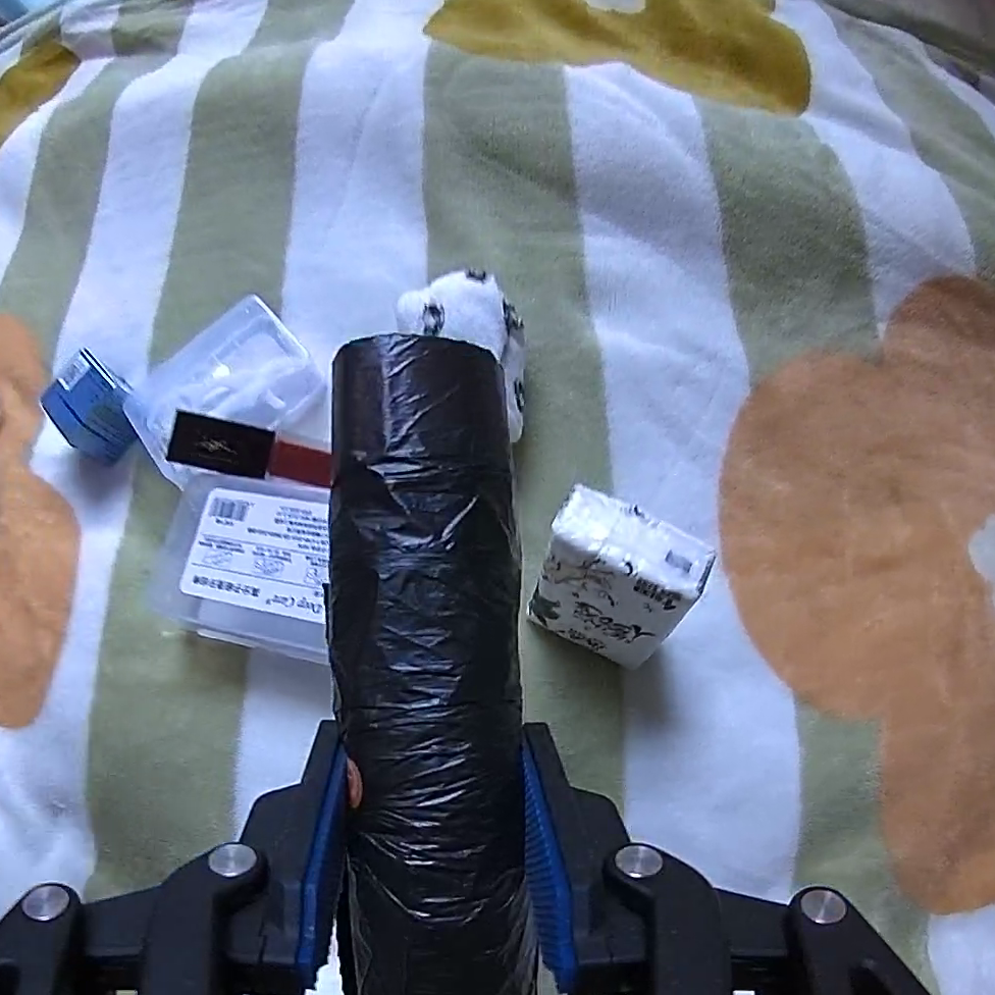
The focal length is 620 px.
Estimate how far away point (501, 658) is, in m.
0.111
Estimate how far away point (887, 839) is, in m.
0.196
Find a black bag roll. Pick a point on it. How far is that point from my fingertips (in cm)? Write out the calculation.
Where the fingertips would meet: pixel (434, 755), depth: about 12.9 cm
Black bag roll: pixel (428, 653), depth: about 10.6 cm
Forward = object depth - fingertip depth = 10.6 - 12.9 = -2.3 cm
Right of the fingertips: about -0.1 cm
Down from the fingertips: about -2.4 cm
Straight-line distance = sqrt(forward^2 + right^2 + down^2) = sqrt((-2.3)^2 + (-0.1)^2 + (-2.4)^2) = 3.3 cm
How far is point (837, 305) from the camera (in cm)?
24.5
